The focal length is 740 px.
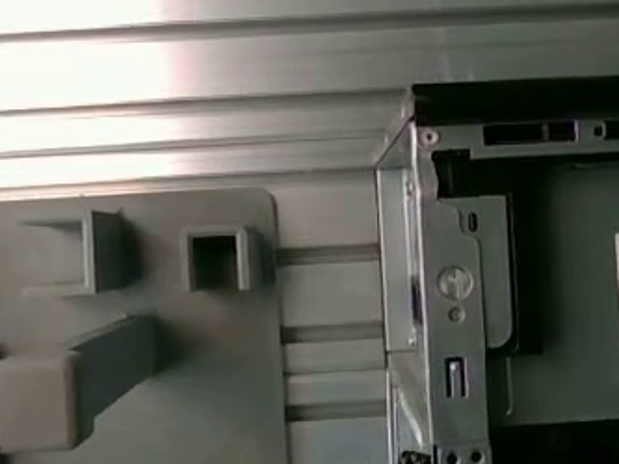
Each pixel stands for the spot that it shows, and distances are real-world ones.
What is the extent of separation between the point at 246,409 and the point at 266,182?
4.51 inches

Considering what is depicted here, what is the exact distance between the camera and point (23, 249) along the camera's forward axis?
1.229 ft

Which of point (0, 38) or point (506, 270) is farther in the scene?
point (0, 38)

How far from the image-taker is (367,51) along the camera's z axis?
14.83 inches

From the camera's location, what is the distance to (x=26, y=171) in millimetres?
381

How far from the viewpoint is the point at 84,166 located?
0.38 meters

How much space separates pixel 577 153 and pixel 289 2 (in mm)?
213

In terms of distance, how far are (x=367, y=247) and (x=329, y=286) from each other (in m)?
0.03

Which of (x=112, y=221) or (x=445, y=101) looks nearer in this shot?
(x=445, y=101)

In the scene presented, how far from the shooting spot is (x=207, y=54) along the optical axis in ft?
1.24

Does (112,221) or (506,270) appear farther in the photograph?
(112,221)

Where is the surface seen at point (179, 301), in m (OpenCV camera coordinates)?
(-0.065, 0.035, 0.373)

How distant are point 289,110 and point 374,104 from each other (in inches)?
1.73

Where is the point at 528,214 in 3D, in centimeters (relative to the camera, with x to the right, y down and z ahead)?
(6.4, -0.5, 21.2)

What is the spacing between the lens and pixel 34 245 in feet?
1.23

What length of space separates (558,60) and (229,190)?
0.18m

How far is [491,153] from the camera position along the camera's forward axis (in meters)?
0.21

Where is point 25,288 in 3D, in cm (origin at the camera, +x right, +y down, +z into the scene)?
(-14.2, 2.8, 37.5)

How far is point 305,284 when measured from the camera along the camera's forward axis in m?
0.38

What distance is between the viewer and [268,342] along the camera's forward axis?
37.3cm

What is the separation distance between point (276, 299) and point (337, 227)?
48 mm
